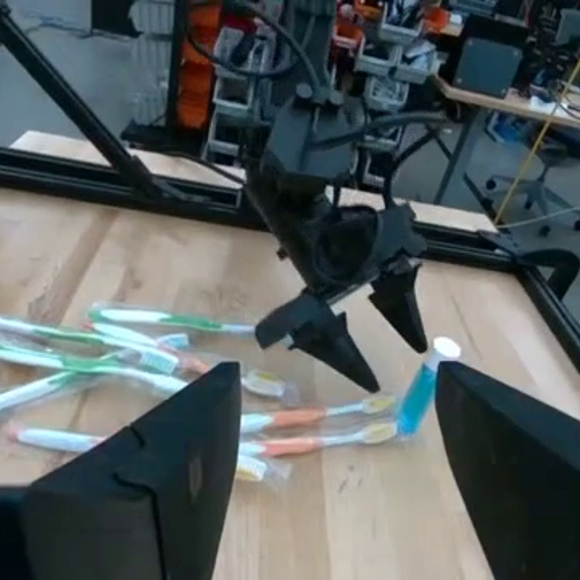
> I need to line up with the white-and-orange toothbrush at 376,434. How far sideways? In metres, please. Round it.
Right by 0.06 metres
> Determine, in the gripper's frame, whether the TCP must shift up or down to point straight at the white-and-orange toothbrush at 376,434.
Down
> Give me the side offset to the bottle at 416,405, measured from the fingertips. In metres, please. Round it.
Right by 0.09 metres
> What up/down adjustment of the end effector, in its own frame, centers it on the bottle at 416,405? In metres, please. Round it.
Down by 0.18 metres
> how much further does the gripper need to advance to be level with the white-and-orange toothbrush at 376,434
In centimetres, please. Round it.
27 centimetres
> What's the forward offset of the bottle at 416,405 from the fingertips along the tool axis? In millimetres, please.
265 millimetres
